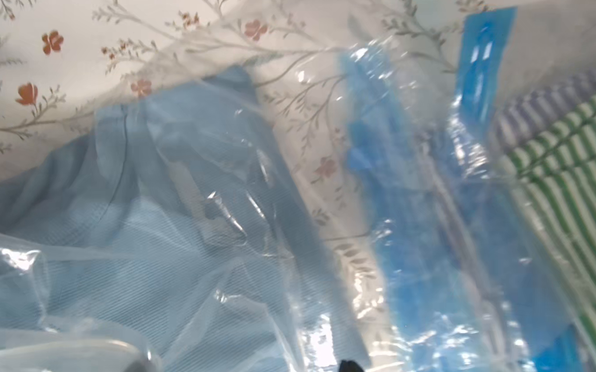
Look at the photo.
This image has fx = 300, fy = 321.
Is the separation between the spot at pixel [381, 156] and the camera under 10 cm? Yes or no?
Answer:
no
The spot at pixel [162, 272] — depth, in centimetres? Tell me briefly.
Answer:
17.5 cm, roughly.
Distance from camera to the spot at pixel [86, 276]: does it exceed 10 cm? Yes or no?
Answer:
yes
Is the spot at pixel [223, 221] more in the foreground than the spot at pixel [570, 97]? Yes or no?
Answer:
yes
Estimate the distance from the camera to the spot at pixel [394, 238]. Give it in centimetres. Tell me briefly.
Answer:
Approximately 20.8 cm.
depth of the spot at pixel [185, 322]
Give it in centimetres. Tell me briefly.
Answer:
The depth is 17.0 cm.
